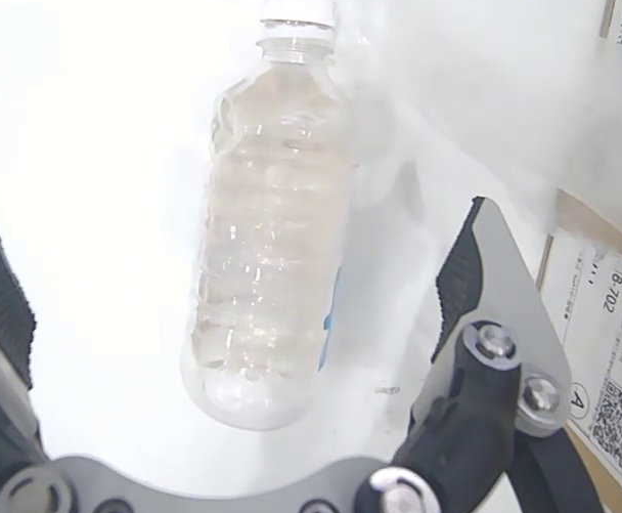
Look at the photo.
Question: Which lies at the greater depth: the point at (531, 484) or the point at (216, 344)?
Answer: point at (216, 344)

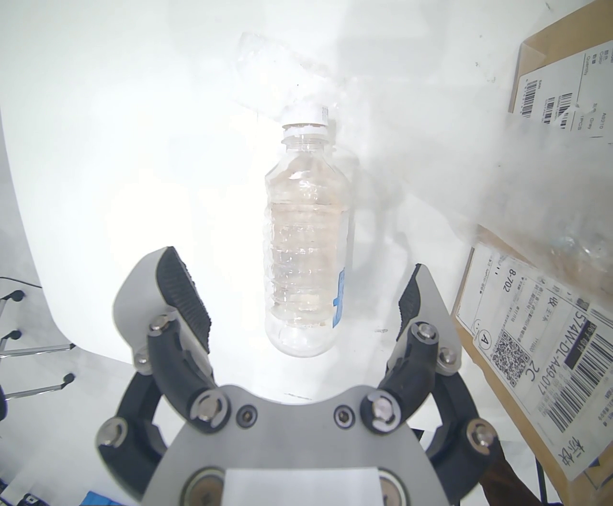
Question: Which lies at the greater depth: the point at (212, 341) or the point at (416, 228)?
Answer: point at (212, 341)

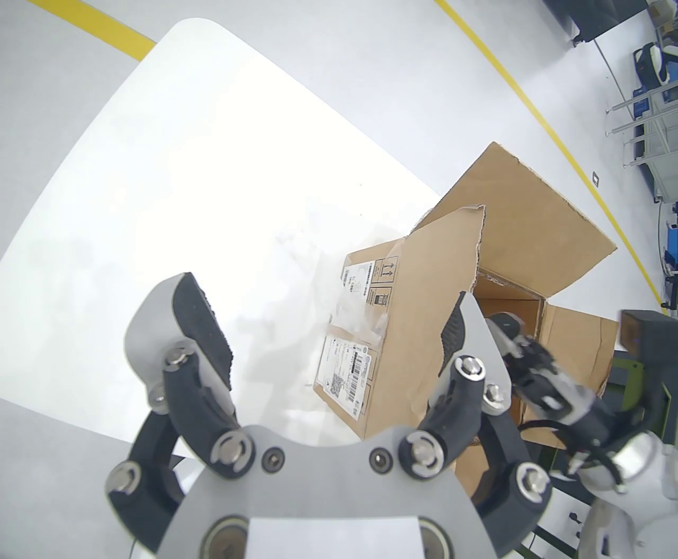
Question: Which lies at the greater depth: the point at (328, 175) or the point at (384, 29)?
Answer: point at (384, 29)

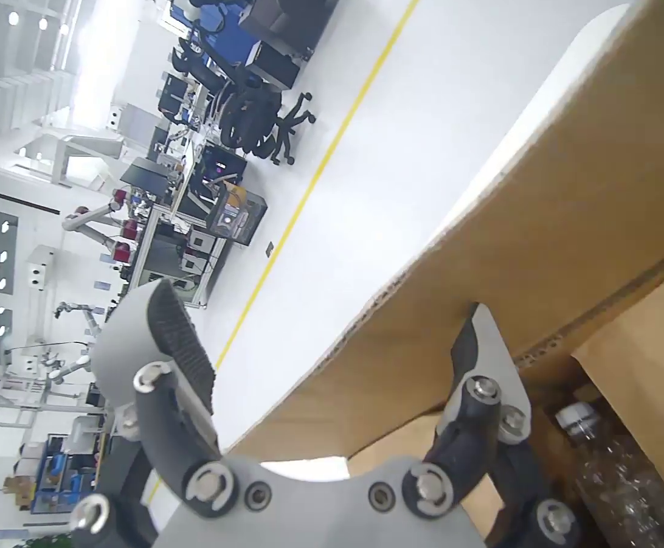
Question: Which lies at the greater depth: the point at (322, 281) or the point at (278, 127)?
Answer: point at (278, 127)

